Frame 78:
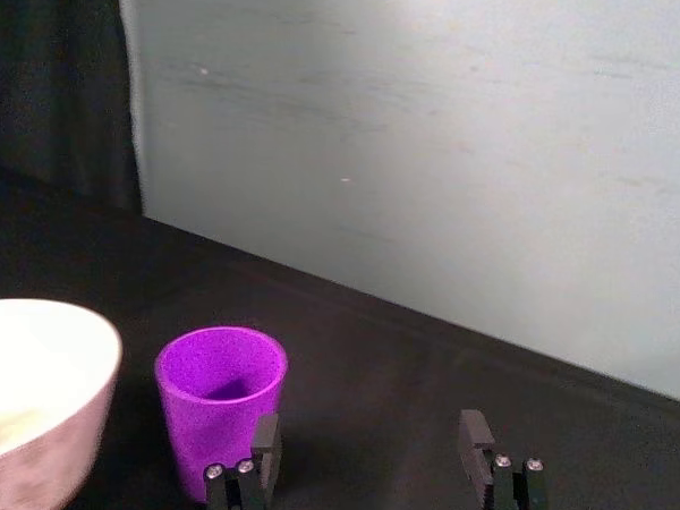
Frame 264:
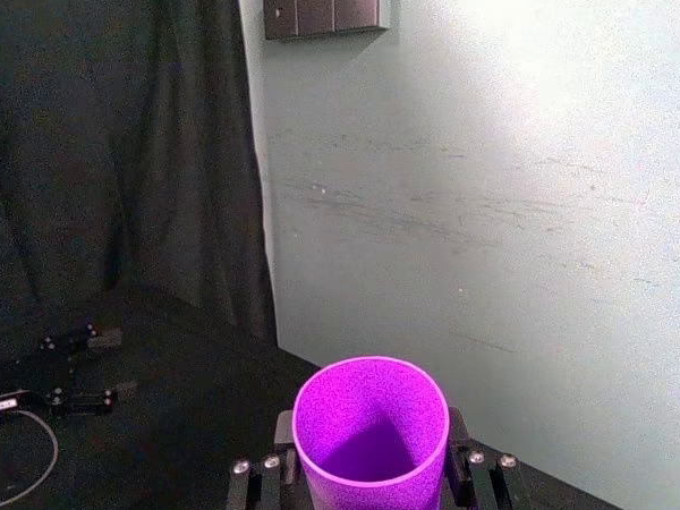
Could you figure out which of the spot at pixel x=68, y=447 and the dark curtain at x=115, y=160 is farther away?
the dark curtain at x=115, y=160
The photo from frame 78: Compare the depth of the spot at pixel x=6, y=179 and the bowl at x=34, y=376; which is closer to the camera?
the bowl at x=34, y=376
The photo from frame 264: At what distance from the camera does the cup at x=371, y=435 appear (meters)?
0.167 m
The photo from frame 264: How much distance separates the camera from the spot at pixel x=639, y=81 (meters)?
0.554 m
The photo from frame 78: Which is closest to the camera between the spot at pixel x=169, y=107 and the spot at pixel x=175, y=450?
the spot at pixel x=175, y=450
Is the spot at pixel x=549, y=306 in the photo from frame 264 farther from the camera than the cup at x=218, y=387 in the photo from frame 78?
yes
